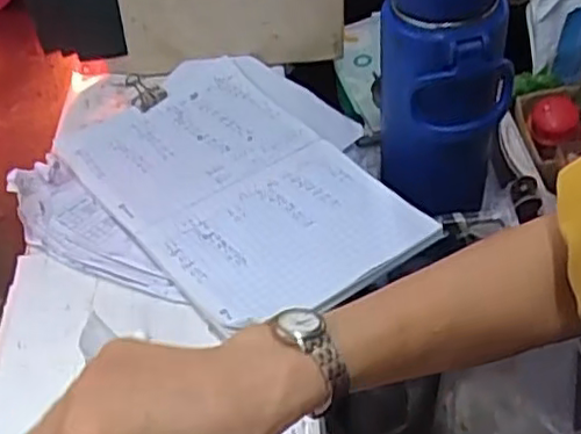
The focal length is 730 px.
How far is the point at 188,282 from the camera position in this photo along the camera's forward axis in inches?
22.47

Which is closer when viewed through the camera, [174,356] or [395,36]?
[174,356]

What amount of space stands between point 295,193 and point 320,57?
8.75 inches

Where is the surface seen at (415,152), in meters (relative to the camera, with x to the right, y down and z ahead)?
(0.110, -0.056, 0.662)

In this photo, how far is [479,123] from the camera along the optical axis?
0.606m

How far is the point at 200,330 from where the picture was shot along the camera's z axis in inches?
21.55

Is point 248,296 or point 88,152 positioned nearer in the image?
point 248,296

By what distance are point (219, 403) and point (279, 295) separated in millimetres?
249

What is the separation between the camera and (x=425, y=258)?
605mm

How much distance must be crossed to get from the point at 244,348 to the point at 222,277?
23.6cm

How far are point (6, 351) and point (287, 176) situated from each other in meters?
0.278

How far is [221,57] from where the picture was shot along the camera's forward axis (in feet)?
2.538

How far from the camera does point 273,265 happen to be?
0.583 m

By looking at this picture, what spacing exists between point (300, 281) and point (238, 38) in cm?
32.4

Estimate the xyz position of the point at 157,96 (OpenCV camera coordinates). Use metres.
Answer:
(-0.134, -0.120, 0.747)

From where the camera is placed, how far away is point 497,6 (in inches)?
23.18

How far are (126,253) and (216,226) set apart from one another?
78mm

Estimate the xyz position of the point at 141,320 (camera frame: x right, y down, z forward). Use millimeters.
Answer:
(-116, 81, 562)

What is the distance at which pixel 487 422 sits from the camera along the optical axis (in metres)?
0.733

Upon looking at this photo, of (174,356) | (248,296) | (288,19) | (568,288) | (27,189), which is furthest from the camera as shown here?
(288,19)

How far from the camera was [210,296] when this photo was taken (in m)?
0.557

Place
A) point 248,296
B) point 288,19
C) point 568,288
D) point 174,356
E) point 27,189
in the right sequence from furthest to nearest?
point 288,19
point 27,189
point 248,296
point 568,288
point 174,356
